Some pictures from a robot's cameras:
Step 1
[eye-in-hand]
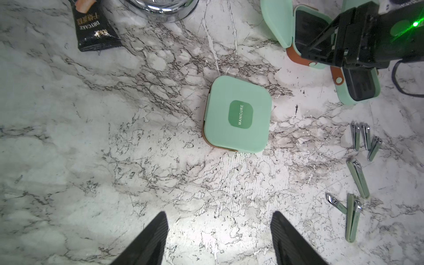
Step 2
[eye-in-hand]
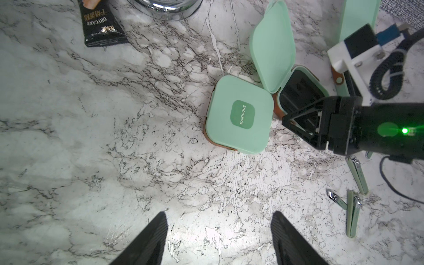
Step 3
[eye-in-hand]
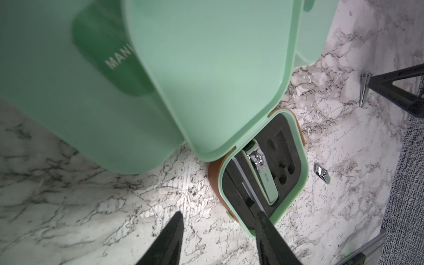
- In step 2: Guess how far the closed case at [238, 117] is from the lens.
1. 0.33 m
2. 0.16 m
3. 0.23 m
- 3. 0.23 m
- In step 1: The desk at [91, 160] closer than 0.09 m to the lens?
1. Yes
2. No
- 2. No
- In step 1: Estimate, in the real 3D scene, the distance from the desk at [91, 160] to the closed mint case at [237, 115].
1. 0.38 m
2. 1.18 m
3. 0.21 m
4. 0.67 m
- 3. 0.21 m
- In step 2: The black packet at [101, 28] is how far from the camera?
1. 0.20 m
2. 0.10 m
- 1. 0.20 m
